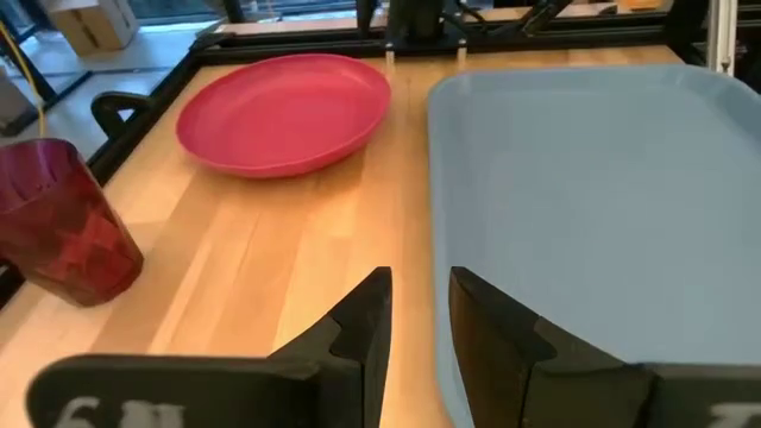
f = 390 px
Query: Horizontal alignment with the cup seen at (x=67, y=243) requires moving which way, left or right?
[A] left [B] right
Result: [A]
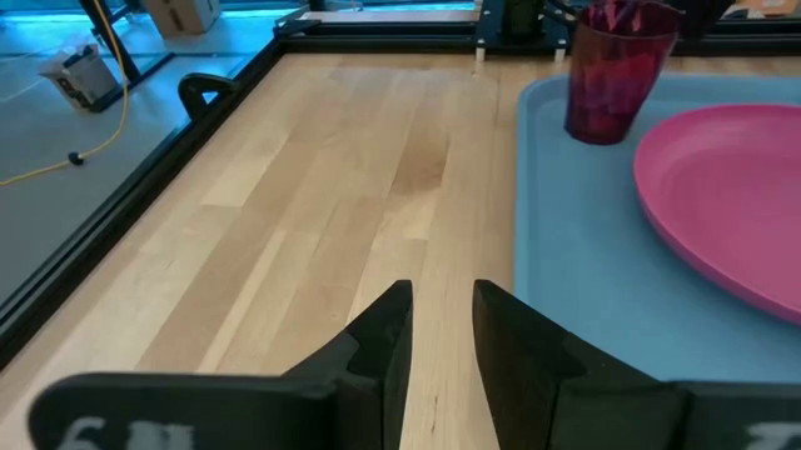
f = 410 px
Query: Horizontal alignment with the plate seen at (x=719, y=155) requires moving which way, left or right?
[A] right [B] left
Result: [A]
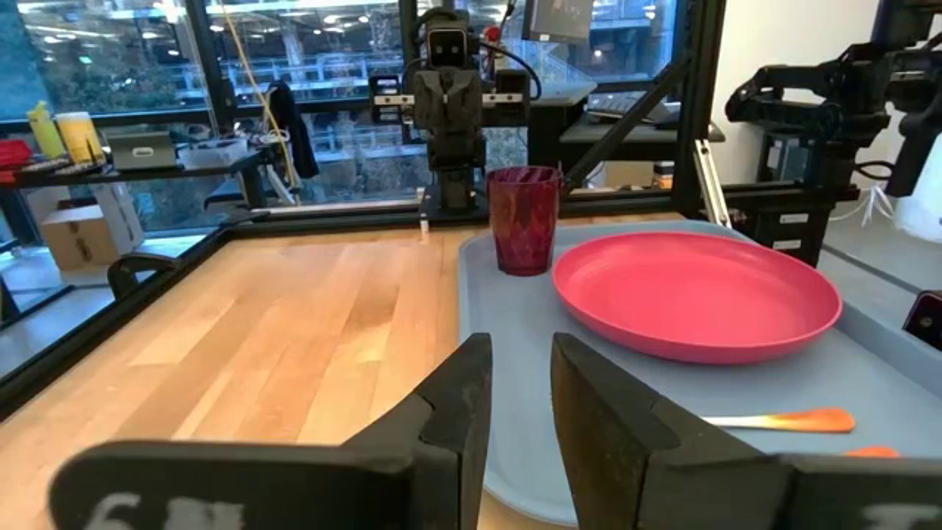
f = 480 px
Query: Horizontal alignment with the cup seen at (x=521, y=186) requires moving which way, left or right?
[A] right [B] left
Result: [A]
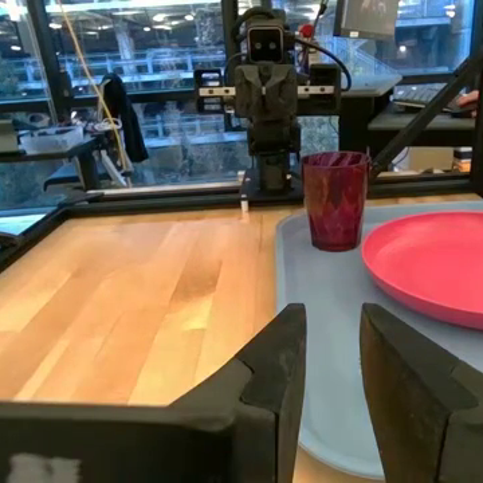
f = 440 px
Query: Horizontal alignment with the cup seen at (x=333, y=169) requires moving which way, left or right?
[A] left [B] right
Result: [B]
